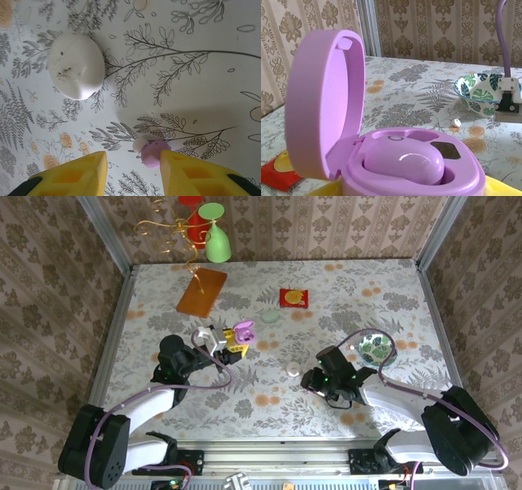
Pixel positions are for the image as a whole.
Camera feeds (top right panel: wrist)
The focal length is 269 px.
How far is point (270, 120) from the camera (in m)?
0.57
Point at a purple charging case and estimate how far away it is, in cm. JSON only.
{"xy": [412, 193], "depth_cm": 6.6}
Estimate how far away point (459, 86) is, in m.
0.52
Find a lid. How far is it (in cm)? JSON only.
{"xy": [321, 100], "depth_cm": 7.1}
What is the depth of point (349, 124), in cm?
12.2
